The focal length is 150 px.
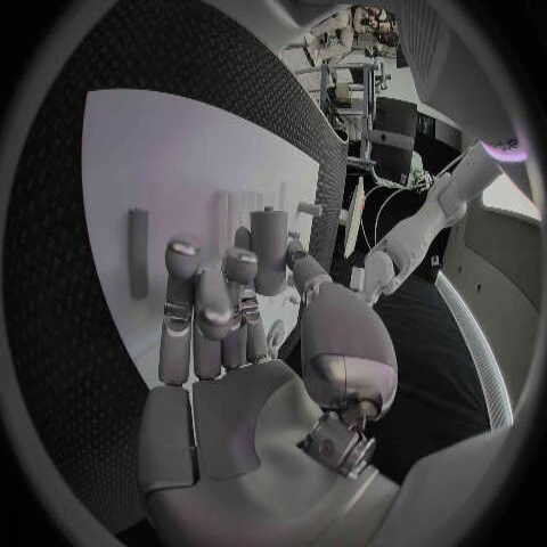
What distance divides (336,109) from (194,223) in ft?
4.54

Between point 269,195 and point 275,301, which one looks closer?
point 269,195

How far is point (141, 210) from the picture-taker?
84 mm

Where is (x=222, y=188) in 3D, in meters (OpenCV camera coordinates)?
(-0.047, -0.066, 0.138)

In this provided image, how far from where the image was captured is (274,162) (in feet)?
0.61

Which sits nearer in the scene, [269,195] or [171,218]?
[171,218]

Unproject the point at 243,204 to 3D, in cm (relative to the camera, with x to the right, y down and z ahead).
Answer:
(-2.8, -5.6, 14.9)

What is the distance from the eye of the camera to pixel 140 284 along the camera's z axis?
9.6 cm

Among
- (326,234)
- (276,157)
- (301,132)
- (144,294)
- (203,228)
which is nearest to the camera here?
(144,294)

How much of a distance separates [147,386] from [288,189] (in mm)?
284

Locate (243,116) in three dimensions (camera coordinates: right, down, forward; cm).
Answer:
(-2.9, -13.2, 12.8)

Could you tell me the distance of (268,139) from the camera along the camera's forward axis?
0.17m

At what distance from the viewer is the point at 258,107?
138 mm

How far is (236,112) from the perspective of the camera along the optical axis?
12.1 cm

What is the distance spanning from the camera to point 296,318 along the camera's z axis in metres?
0.47

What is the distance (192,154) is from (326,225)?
460 millimetres

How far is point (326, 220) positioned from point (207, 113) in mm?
440

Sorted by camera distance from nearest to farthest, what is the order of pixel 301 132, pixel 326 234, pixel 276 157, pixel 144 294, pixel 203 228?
pixel 144 294, pixel 203 228, pixel 276 157, pixel 301 132, pixel 326 234

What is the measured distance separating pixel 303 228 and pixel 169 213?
0.27 meters

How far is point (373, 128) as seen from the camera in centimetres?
80.2

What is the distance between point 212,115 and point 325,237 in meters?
0.47

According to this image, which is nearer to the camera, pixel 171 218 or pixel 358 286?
pixel 171 218

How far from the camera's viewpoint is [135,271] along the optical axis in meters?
0.09
